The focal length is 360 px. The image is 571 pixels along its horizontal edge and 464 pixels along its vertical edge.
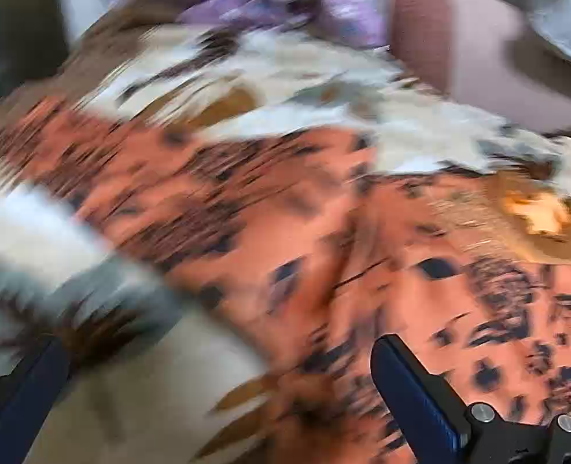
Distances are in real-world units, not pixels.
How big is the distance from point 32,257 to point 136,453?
156 mm

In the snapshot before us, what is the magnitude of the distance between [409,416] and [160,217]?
0.196m

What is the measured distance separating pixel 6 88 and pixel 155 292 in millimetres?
854

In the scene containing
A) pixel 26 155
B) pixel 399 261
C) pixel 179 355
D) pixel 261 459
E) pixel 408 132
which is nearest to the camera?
pixel 261 459

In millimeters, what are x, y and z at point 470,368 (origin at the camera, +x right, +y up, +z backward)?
(104, -72, -165)

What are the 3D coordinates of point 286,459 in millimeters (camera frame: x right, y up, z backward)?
(5, -95, -129)

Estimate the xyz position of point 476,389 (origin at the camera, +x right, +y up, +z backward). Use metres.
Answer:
(0.105, -0.080, -0.156)

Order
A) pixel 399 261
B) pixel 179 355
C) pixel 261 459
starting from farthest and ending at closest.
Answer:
pixel 399 261 → pixel 179 355 → pixel 261 459

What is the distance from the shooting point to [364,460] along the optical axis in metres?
0.129

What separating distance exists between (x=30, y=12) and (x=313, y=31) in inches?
29.40

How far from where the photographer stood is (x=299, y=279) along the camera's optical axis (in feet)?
0.549

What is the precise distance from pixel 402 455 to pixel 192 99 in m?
0.353

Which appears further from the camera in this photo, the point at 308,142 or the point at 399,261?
the point at 308,142

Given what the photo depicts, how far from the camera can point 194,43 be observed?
1.543 ft

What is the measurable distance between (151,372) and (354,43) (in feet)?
1.676

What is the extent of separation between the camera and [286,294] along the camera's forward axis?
0.161m

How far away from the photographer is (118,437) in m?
0.129

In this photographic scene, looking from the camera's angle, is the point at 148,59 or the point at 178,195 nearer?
the point at 178,195

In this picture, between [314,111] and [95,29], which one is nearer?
[314,111]

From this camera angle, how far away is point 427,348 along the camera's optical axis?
171 millimetres

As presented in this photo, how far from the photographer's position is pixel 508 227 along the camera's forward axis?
278mm

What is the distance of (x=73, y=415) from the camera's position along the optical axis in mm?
131

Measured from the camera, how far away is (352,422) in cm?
14.2
